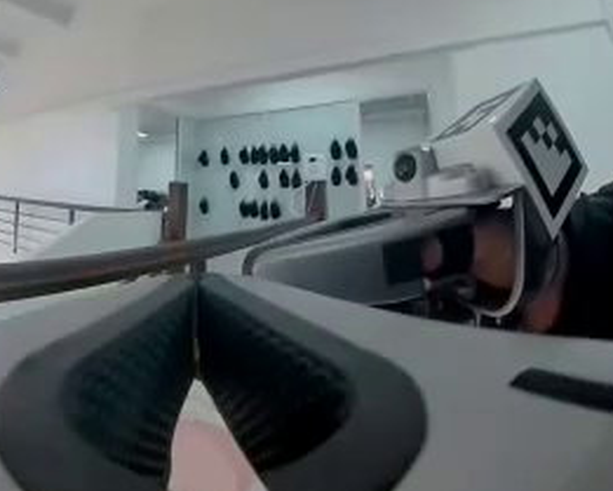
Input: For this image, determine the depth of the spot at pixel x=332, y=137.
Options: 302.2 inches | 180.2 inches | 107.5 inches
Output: 180.2 inches
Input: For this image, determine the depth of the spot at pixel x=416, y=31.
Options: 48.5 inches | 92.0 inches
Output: 92.0 inches
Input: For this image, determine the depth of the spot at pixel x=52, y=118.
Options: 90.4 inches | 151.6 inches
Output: 151.6 inches
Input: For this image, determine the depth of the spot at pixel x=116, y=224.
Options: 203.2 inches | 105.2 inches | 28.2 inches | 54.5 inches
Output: 105.2 inches
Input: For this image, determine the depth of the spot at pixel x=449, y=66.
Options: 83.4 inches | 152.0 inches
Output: 152.0 inches
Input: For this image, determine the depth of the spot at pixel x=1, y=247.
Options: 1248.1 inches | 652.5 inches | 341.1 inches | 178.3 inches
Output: 178.3 inches
